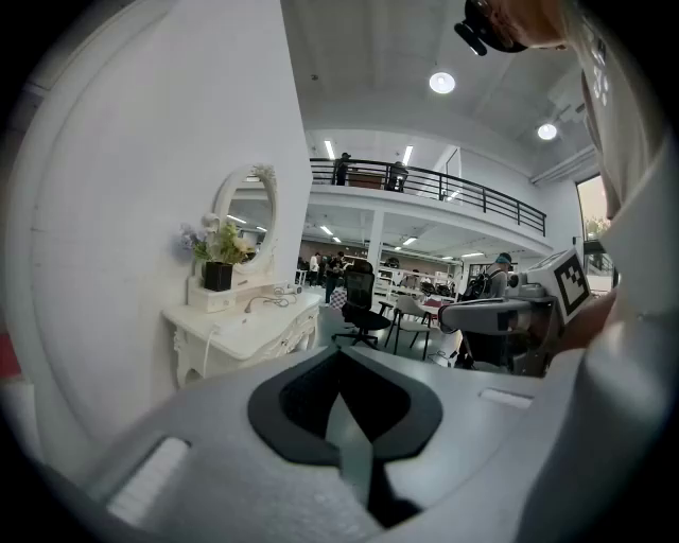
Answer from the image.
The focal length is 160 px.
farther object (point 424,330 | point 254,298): point 424,330
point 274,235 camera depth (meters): 1.19
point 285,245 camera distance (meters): 1.50
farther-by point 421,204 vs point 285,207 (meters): 2.05
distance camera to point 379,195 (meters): 3.52
